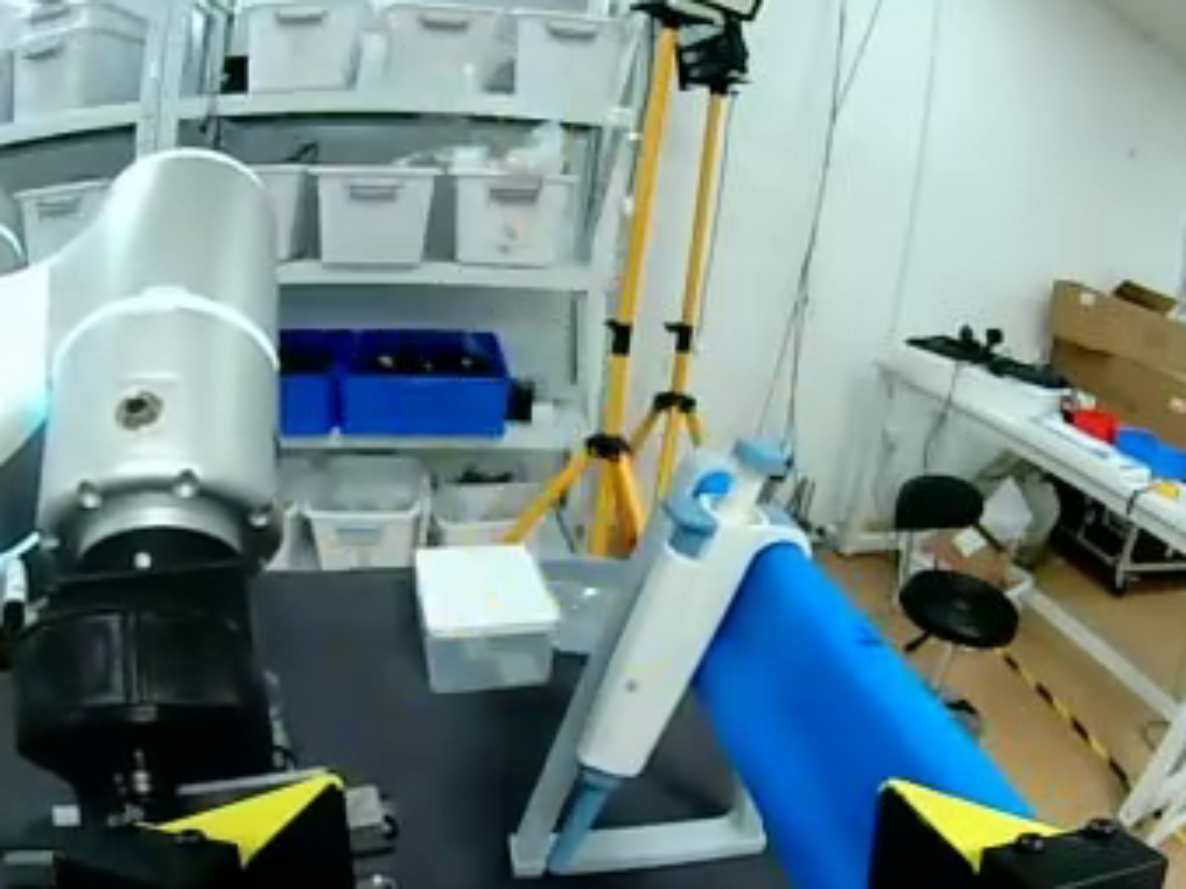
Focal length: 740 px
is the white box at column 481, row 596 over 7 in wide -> no
